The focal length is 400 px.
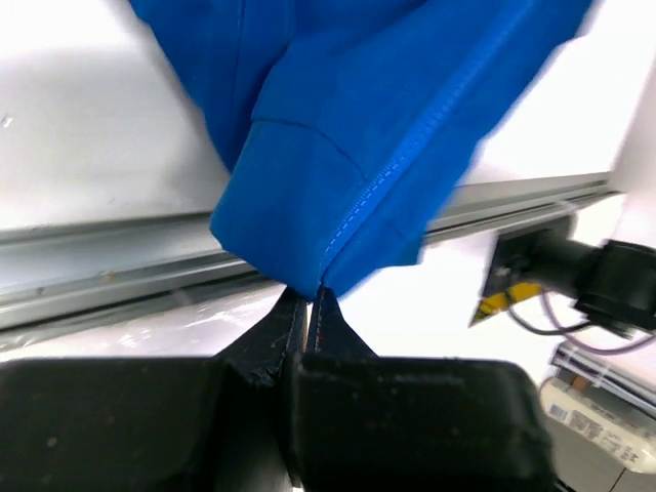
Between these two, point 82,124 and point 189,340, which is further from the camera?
point 189,340

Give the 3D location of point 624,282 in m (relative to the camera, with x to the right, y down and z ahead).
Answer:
(0.278, 0.031, 0.373)

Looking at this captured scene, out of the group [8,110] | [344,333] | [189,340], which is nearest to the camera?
[344,333]

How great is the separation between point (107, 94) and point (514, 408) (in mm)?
182

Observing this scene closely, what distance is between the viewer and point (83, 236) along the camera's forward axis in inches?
6.90

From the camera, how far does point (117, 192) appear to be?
17.7 cm

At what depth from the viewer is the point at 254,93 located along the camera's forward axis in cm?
17.9

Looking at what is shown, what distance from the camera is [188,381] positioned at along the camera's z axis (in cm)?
3.3

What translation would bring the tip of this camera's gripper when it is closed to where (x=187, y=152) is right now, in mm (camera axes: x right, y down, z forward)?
(-61, -63, 40)

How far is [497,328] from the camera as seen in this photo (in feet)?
1.679

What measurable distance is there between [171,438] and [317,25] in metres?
0.181

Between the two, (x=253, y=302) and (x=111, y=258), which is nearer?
(x=111, y=258)

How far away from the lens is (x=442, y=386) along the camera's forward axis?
0.108 feet

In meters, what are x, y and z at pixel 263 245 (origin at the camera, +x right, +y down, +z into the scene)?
(-0.020, -0.001, 0.124)

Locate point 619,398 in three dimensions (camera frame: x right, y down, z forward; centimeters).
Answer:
(49.0, 25.0, 67.0)

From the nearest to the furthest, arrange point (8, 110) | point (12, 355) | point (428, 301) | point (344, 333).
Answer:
point (344, 333)
point (8, 110)
point (12, 355)
point (428, 301)

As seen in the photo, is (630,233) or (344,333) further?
(630,233)

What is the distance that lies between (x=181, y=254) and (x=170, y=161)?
0.161 ft

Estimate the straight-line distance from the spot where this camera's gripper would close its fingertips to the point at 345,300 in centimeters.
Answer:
14.8

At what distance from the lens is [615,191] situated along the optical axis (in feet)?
2.119

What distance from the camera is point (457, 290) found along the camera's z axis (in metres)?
0.401

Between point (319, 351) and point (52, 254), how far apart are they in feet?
0.476

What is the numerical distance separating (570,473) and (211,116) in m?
3.538

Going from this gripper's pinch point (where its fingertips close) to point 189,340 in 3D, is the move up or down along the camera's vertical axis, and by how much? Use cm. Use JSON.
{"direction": "down", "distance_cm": 3.4}

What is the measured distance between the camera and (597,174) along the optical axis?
1.905ft

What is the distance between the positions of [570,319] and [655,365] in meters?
0.139

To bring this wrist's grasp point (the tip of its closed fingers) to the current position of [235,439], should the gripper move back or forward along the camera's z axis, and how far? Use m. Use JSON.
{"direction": "back", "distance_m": 0.102}
